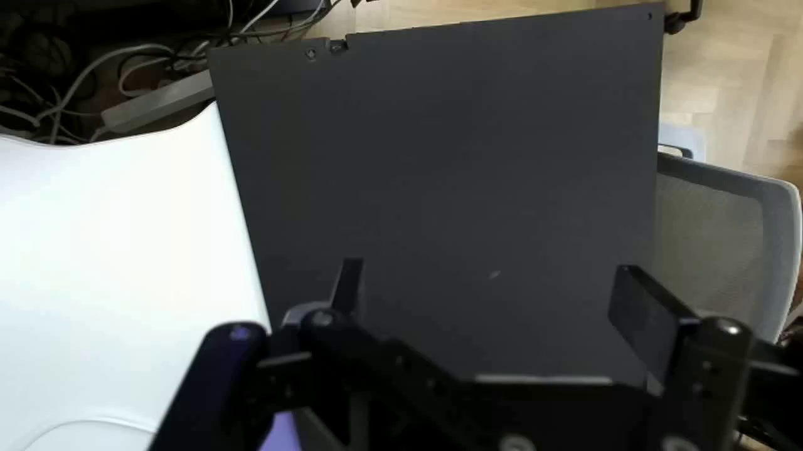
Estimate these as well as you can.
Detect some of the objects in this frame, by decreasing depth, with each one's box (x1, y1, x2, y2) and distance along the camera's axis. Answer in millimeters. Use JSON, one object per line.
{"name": "white power strip", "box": [101, 70, 214, 133], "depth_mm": 1108}
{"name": "white cable", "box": [5, 412, 157, 451], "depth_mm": 599}
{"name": "white sheet", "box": [0, 104, 269, 451], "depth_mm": 550}

